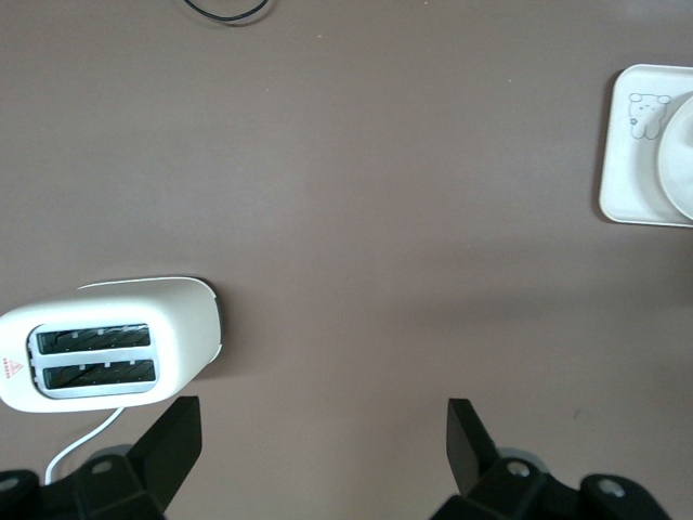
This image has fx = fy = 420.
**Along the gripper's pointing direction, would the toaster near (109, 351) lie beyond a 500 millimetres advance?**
Nope.

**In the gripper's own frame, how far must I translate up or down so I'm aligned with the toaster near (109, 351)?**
73 millimetres down.

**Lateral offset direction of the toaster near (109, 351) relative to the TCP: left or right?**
left

